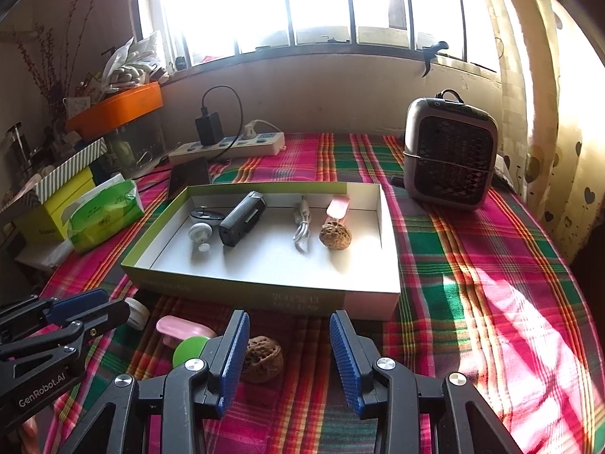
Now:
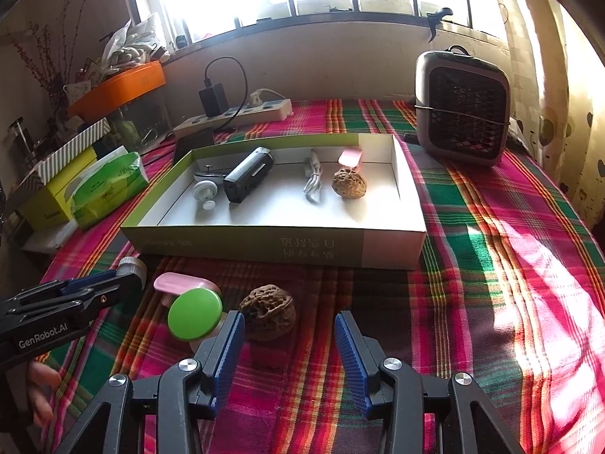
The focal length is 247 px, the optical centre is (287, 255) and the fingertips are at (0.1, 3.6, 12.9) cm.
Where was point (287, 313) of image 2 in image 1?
[276, 361]
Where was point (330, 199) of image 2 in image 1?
[317, 249]
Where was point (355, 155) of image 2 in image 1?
[342, 206]
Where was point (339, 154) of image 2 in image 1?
[328, 203]
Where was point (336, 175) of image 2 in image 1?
[323, 227]
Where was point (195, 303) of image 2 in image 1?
[195, 349]
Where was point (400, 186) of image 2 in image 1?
[383, 237]
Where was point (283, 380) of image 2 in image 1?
[272, 415]
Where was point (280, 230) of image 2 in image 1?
[271, 287]
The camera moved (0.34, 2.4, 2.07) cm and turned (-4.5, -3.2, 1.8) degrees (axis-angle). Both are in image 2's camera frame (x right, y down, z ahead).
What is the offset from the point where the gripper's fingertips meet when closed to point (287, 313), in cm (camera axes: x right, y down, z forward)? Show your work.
In image 1: (276, 361)
Lens distortion: too large to triangulate
Estimated depth: about 12.8 cm
Right of the camera = (x - centre x) * depth / focal length = (287 - 287) * 12.8 / 247 = 0.0 cm
Down from the camera = (y - centre y) * depth / focal length = (313 - 255) * 12.8 / 247 = 3.0 cm
Offset = (right, down, depth) - fingertips = (0.0, 3.0, 12.8) - (0.1, 3.6, 12.9) = (-0.1, -0.6, -0.1) cm
Is that point where the fingertips would close? yes
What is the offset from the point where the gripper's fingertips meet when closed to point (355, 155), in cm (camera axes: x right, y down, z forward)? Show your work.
In image 1: (342, 206)
Lens distortion: too large to triangulate
Estimated depth: about 21.6 cm
Right of the camera: about 6.5 cm
Down from the camera: about -9.5 cm
Offset = (right, down, depth) - fingertips = (6.5, -9.5, 21.6) - (0.1, 3.6, 12.9) = (6.4, -13.1, 8.7) cm
Is that point where the fingertips would close? no
